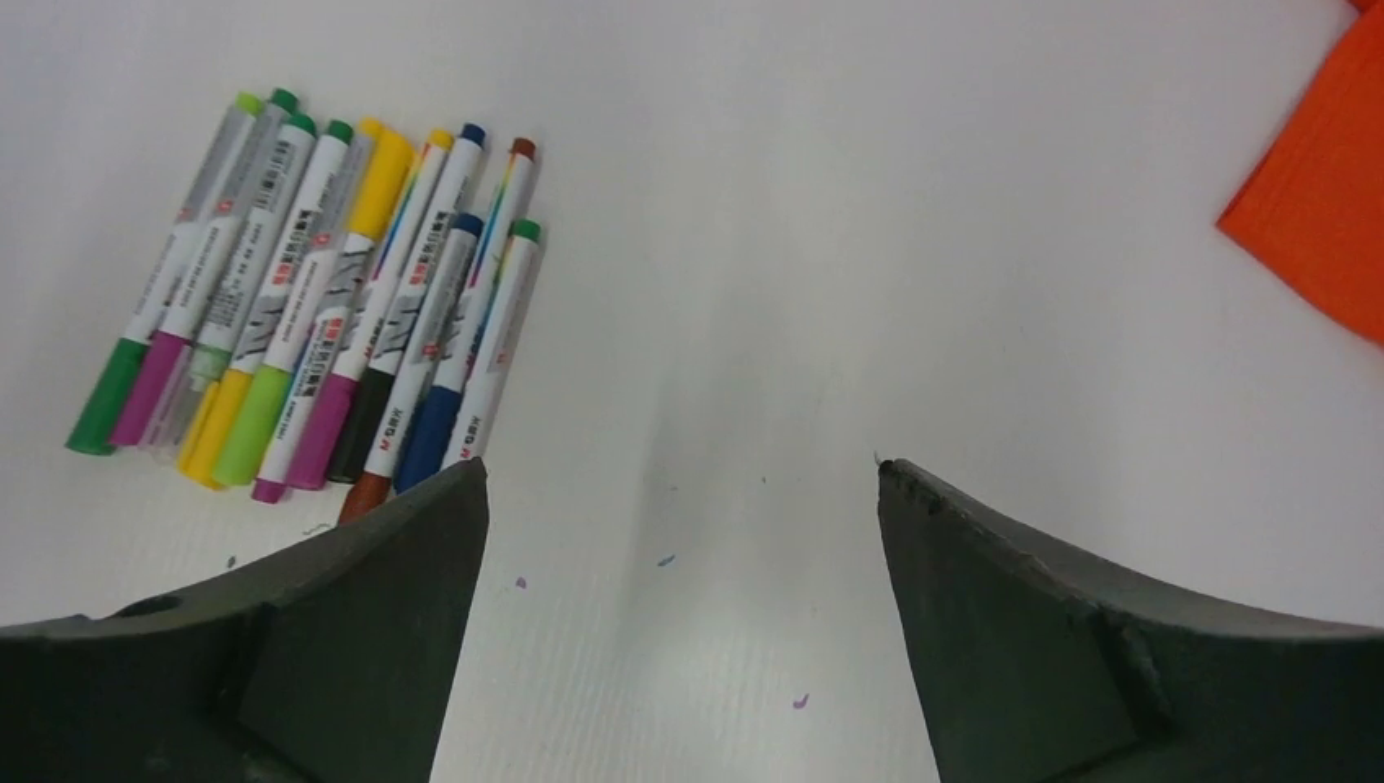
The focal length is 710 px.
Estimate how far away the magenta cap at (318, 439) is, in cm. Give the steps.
Real size ≈ 4.0 cm
Endpoints: (302, 488), (340, 375)
Apparent size = √((340 − 302)² + (488 − 375)²) = 119 px
Distance from the camera = focal length × real size / apparent size = 710 × 4.0 / 119 = 23.9 cm
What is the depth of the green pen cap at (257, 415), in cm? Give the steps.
Real size ≈ 4.2 cm
Endpoints: (229, 485), (277, 369)
Apparent size = √((277 − 229)² + (485 − 369)²) = 126 px
Distance from the camera = focal length × real size / apparent size = 710 × 4.2 / 126 = 23.7 cm
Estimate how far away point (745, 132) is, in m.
0.283
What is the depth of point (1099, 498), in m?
0.267
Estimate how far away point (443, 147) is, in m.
0.264
